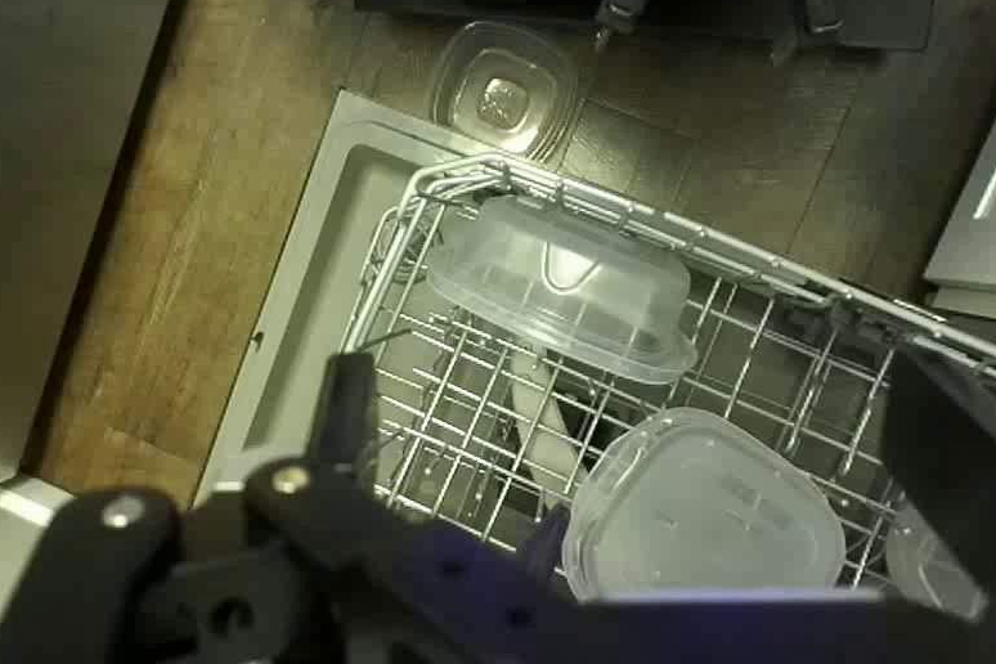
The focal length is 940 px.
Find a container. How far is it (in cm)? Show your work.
Position in the image: (696, 514)
Opposite edges: (571, 507), (822, 493)
Apparent size = sqrt((822 - 571)^2 + (507 - 493)^2) = 251 px
True size: about 15.4 cm
Distance from the camera = focal length * true size / apparent size = 940 * 15.4 / 251 = 57.7 cm
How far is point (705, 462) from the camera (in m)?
0.588
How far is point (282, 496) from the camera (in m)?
0.112
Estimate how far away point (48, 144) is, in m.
1.054
